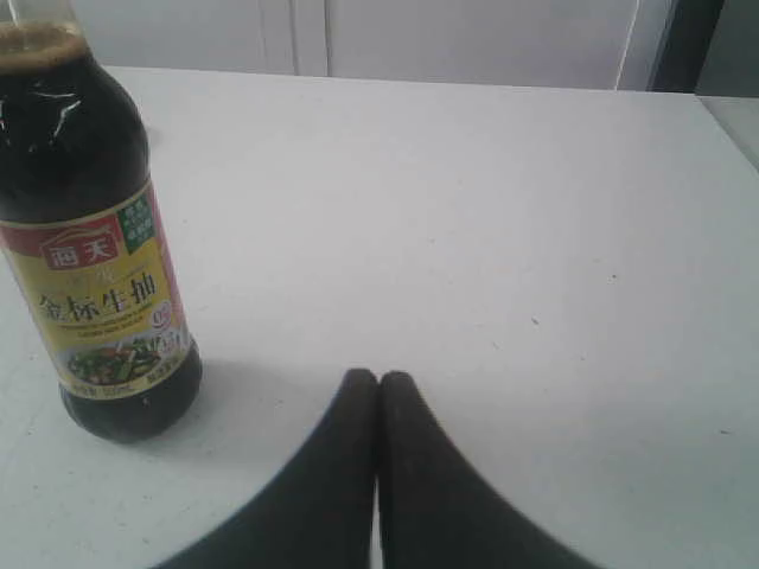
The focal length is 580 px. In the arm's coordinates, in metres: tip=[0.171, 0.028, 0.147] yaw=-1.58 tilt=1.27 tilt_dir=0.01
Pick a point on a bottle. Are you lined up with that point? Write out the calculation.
Bottle: pixel (102, 248)
Where the gripper would land if it went straight down: below the image
Error right in the image ≈ -0.105 m
Error up in the image ≈ 0.105 m
Image right, in the arm's axes = (cos(yaw), sin(yaw)) = (cos(-1.58), sin(-1.58)) = (-0.009, -1.000)
Image up, in the arm's axes = (-sin(yaw), cos(yaw)) = (1.000, -0.009)
Move = error right * image right + error up * image up = -0.105 * (-0.009, -1.000) + 0.105 * (1.000, -0.009) = (0.106, 0.104) m
Goal = tip + move = (0.171, 0.028) + (0.106, 0.104) = (0.277, 0.132) m
Distance to move = sqrt(0.106^2 + 0.104^2) = 0.148 m
Lined up (within 0.02 m)? 0.148 >= 0.02, so no
